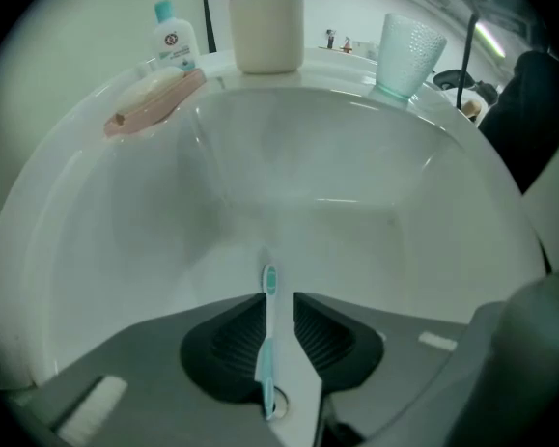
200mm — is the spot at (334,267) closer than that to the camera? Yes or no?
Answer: yes
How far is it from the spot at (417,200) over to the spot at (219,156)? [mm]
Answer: 250
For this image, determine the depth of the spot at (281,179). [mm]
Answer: 157
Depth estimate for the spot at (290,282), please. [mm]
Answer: 151
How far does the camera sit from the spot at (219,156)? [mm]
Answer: 137
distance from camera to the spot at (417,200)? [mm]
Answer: 151
